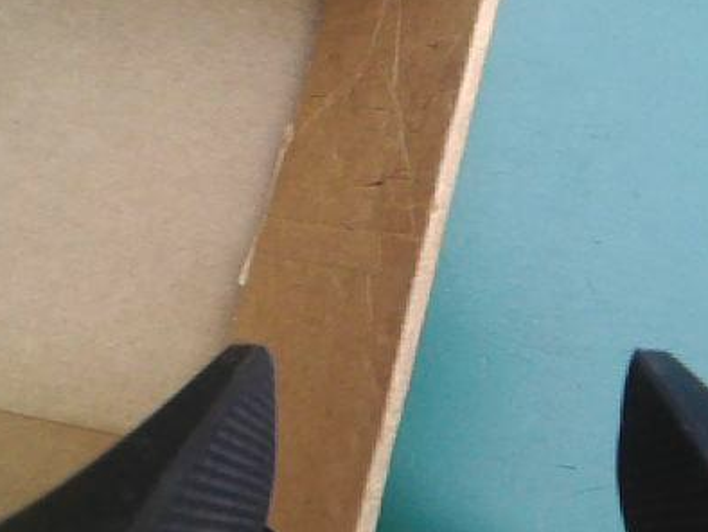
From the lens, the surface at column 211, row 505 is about 98 millimeters away.
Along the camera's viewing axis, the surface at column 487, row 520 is 320 millimeters out.
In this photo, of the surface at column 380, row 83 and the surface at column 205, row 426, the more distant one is the surface at column 380, row 83.
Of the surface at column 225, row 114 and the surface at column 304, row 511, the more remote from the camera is the surface at column 225, row 114.
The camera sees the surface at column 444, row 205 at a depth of 223 millimeters.
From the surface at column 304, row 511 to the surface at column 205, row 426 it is 152 millimeters.
